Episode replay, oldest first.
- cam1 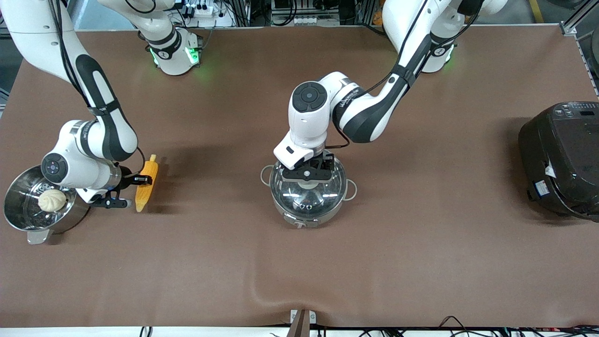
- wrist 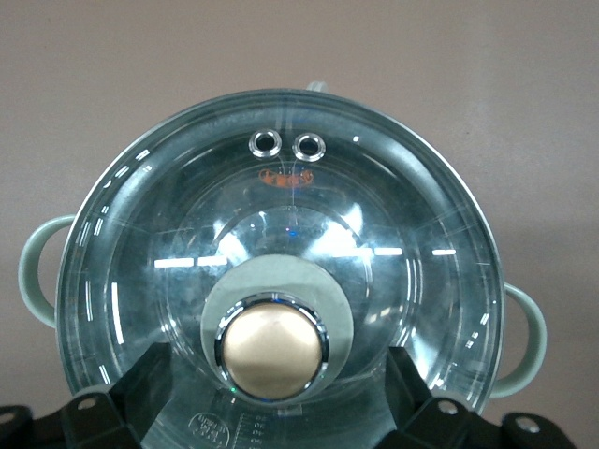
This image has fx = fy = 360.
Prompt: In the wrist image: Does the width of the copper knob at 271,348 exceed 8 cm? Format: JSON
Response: {"estimate": false}

